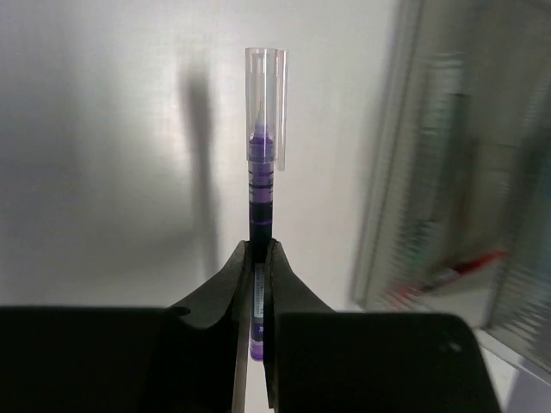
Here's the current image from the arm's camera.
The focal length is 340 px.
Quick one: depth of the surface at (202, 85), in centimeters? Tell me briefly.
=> The surface at (202, 85) appears at a camera distance of 16.8 cm.
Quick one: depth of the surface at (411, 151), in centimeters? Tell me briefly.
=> The surface at (411, 151) appears at a camera distance of 23.3 cm.
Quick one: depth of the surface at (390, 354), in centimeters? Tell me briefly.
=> The surface at (390, 354) appears at a camera distance of 3.1 cm.
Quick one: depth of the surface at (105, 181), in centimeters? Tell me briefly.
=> The surface at (105, 181) appears at a camera distance of 16.3 cm.
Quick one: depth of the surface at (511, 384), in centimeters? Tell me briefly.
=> The surface at (511, 384) appears at a camera distance of 39.9 cm.
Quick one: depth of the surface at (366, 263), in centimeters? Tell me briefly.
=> The surface at (366, 263) appears at a camera distance of 24.7 cm.
